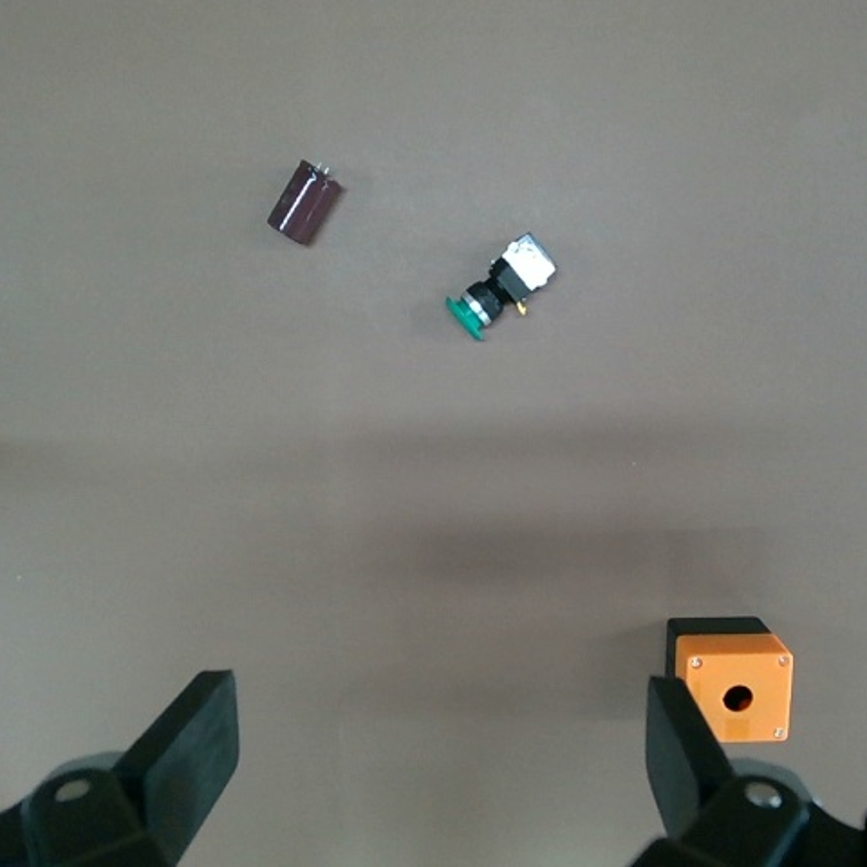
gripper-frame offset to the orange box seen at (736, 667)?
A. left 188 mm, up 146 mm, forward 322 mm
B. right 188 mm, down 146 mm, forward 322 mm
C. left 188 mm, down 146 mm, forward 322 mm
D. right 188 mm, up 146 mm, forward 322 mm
B
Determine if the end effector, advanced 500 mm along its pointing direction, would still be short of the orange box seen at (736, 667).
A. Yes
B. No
B
